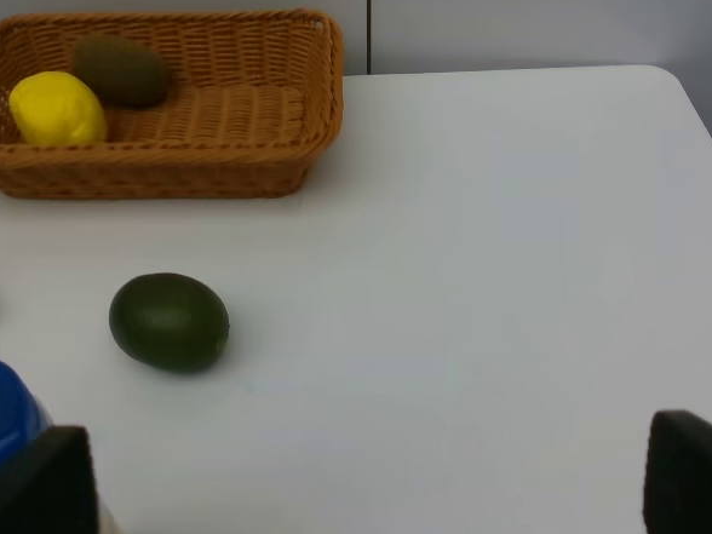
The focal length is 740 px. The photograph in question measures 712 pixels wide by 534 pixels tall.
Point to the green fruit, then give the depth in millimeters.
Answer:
(170, 323), 425 millimeters

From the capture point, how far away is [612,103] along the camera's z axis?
65.0 centimetres

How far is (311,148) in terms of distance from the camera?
0.52 meters

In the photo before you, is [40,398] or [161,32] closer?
[40,398]

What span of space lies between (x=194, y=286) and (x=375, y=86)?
30.8 centimetres

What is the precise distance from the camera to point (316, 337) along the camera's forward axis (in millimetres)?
477

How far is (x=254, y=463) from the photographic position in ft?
1.37

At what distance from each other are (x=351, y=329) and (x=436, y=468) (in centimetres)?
10.8

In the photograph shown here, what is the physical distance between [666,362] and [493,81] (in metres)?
0.32

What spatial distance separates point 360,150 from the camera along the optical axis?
0.61 metres

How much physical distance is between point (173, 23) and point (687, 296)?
1.519ft

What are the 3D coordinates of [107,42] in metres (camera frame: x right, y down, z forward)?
(-0.206, -0.186, 0.616)

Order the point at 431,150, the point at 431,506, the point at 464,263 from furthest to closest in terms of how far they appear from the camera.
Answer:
the point at 431,150 > the point at 464,263 > the point at 431,506

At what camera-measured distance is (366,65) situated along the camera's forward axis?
27.87 inches

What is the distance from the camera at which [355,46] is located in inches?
27.26

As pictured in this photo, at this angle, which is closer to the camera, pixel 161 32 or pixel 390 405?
pixel 390 405

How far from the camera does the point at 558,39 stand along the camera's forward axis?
2.257 ft

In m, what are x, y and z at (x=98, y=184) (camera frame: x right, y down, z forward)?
(-0.188, -0.060, 0.541)

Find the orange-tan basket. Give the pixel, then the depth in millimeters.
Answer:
(153, 168), 522 millimeters
